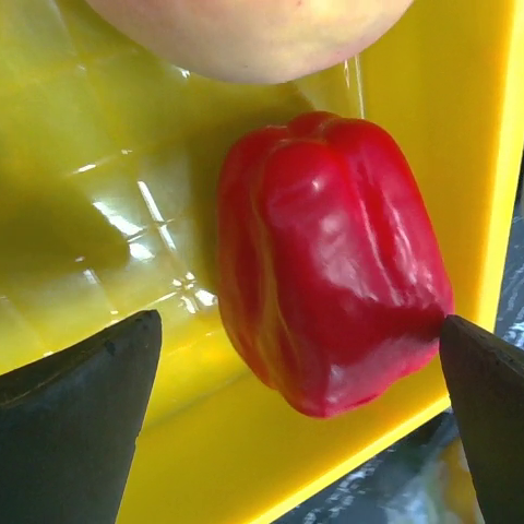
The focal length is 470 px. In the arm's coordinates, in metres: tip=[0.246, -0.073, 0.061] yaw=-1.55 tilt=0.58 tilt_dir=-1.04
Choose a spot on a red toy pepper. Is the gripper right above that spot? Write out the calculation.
Red toy pepper: pixel (337, 286)
Where the gripper would land: (297, 322)
Error right in the image ≈ 0.003 m
Error up in the image ≈ 0.025 m
Image right, in the arm's axes = (cos(yaw), sin(yaw)) = (cos(-1.55), sin(-1.55)) = (0.021, -1.000)
Image up, in the arm's axes = (-sin(yaw), cos(yaw)) = (1.000, 0.021)
Move = error right × image right + error up × image up = 0.003 × (0.021, -1.000) + 0.025 × (1.000, 0.021) = (0.025, -0.002) m
Target = tip + move = (0.246, -0.073) + (0.025, -0.002) = (0.271, -0.075) m
Length of the move = √(0.025² + (-0.002)²) = 0.025 m
Lined up (within 0.02 m)? 0.025 ≥ 0.02, so no
